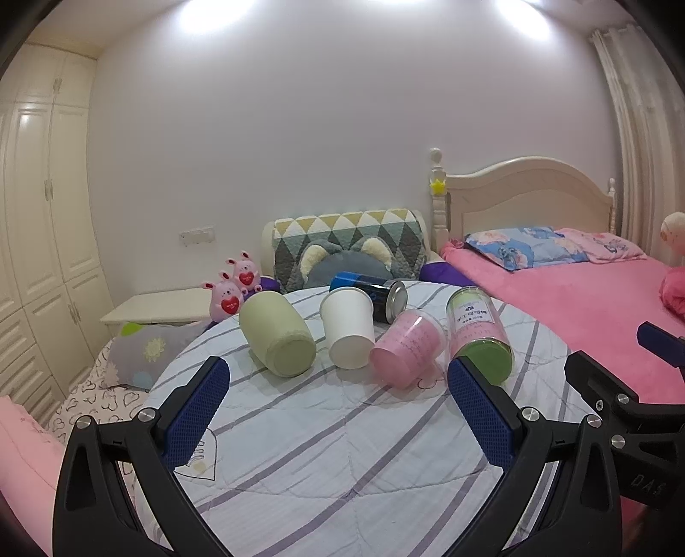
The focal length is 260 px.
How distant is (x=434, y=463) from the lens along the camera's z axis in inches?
6.28

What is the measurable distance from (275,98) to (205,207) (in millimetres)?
674

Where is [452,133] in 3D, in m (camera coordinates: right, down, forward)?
(0.590, -0.760, 1.105)

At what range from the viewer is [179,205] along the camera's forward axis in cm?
123.2

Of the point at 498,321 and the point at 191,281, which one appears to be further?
the point at 191,281

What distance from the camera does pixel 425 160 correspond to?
3.804ft

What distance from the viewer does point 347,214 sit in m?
1.192

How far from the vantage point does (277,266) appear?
1.115 meters

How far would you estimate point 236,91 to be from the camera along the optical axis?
3.382 ft

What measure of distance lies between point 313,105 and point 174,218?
3.160 feet

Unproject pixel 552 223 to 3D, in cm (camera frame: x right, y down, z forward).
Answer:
(134.3, -36.1, 121.5)

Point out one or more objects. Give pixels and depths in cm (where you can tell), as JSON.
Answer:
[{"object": "pale green cup", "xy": [276, 332], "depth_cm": 27.8}, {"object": "striped quilt", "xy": [343, 450], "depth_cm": 18.6}, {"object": "blue-black can", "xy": [373, 296]}, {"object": "patterned cushion", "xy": [349, 249], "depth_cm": 105.8}, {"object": "green-bottomed jar", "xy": [480, 334], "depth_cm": 21.6}, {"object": "white paper cup", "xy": [347, 328], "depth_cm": 28.6}]

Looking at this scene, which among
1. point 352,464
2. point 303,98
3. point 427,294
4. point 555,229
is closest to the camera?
point 352,464

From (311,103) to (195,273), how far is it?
110.4 cm

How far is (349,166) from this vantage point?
1.181 meters

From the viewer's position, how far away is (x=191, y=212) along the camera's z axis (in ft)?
4.093

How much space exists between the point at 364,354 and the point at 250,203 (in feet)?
3.826

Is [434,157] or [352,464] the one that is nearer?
[352,464]
